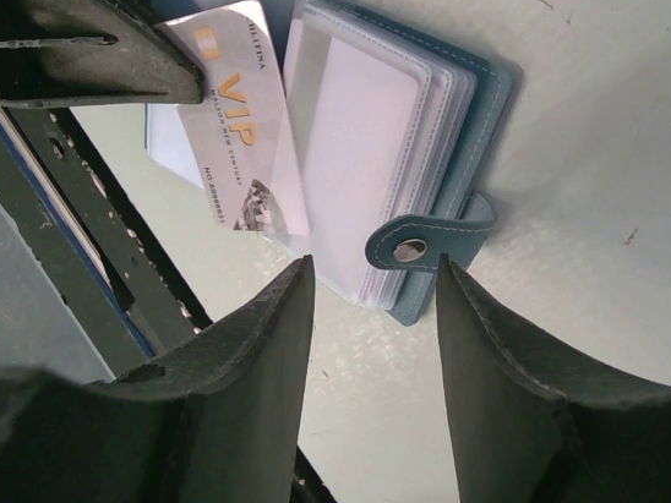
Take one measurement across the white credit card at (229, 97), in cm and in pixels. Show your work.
Real size ~ 8.6 cm
Opposite edges: (212, 10), (256, 230)
Size in pixels = sqrt((256 - 212)**2 + (230 - 10)**2) = 224 px
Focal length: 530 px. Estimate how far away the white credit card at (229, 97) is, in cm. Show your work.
Depth = focal length * real size / size in pixels = 530 * 8.6 / 224 = 20.3 cm
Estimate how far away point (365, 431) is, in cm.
24.7
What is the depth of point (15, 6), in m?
0.191
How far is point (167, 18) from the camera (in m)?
0.204
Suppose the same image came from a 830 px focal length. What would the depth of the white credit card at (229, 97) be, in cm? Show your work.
Depth = focal length * real size / size in pixels = 830 * 8.6 / 224 = 31.9 cm
